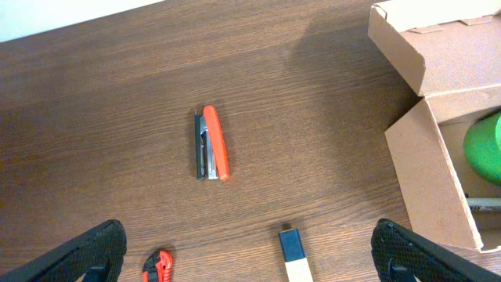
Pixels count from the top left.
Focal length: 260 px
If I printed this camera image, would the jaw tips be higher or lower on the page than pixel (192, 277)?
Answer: Higher.
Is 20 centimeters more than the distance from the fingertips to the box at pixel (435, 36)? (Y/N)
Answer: N.
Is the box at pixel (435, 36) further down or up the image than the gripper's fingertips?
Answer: Up.
